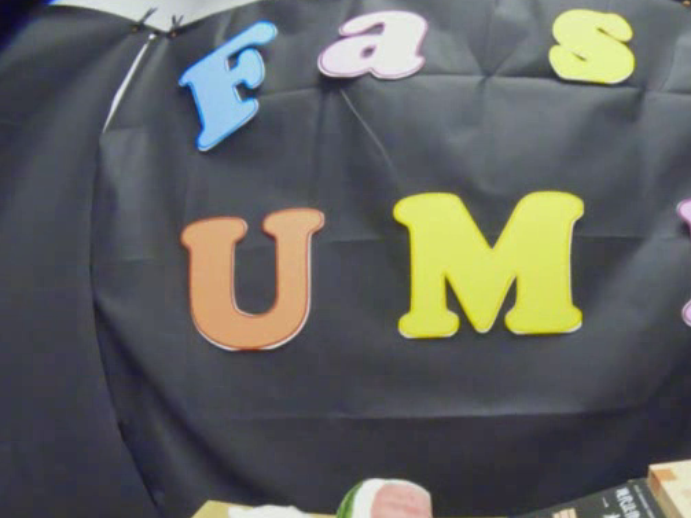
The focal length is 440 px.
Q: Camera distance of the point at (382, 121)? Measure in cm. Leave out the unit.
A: 89.9
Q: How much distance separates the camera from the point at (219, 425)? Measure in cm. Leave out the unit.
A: 94.0
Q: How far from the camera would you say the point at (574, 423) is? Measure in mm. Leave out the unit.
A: 714
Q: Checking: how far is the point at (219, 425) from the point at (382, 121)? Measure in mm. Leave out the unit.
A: 817
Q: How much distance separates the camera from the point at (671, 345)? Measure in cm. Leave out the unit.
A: 67.2
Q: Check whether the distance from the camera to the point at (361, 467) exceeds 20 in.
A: yes
